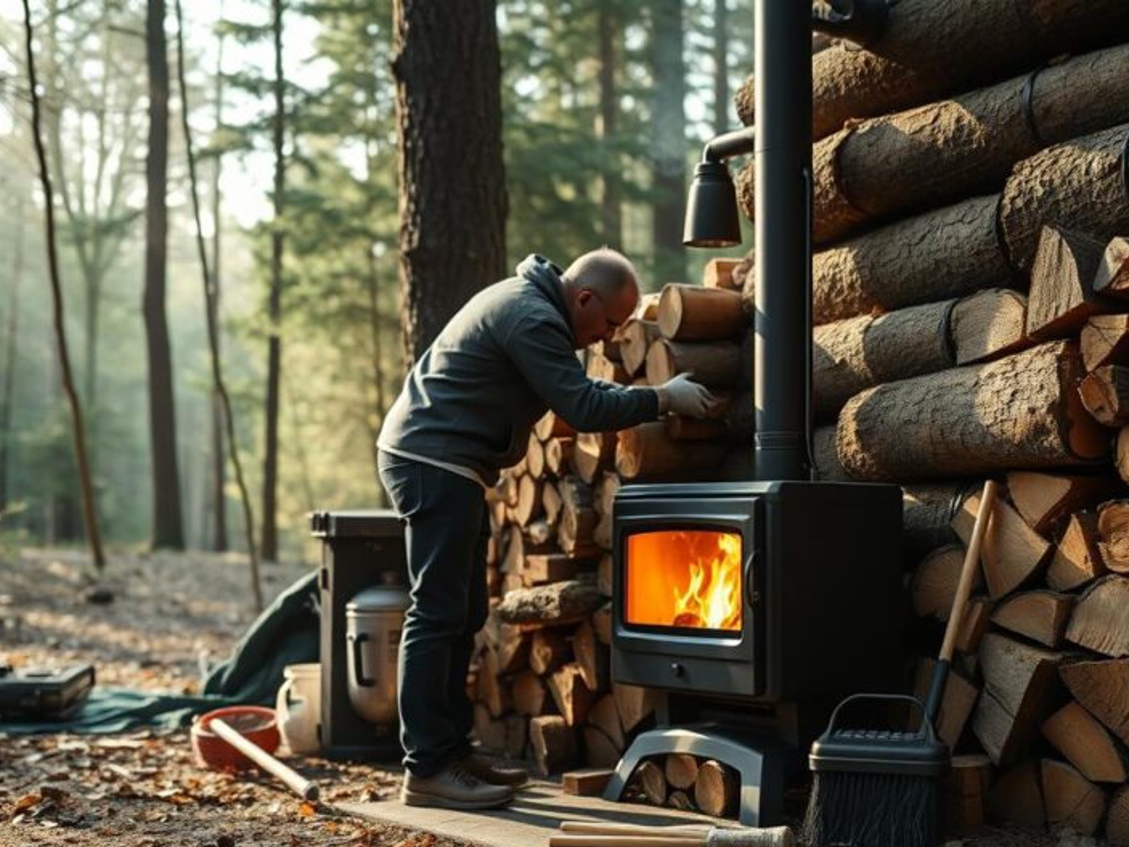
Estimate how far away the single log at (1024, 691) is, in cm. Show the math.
Endpoints: (1000, 634), (1000, 767)
Actual size ≈ 36.0 cm
Apparent size = 767 - 634 = 133 px
Focal length ≈ 1340 px
Distance = focal length * actual size / apparent size = 1340 * 36.0 / 133 = 362.7 cm
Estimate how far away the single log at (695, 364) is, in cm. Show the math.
Endpoints: (645, 361), (745, 367)
Actual size ≈ 35.5 cm
Apparent size = sqrt((745 - 645)^2 + (367 - 361)^2) = 100 px
Distance = focal length * actual size / apparent size = 1340 * 35.5 / 100 = 475.7 cm
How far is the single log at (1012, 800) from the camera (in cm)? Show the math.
Endpoints: (1026, 760), (1026, 831)
Actual size ≈ 19.8 cm
Apparent size = 831 - 760 = 71 px
Distance = focal length * actual size / apparent size = 1340 * 19.8 / 71 = 373.7 cm
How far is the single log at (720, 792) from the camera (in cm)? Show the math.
Endpoints: (716, 761), (717, 817)
Actual size ≈ 16.6 cm
Apparent size = sqrt((717 - 716)^2 + (817 - 761)^2) = 56 px
Distance = focal length * actual size / apparent size = 1340 * 16.6 / 56 = 397.2 cm
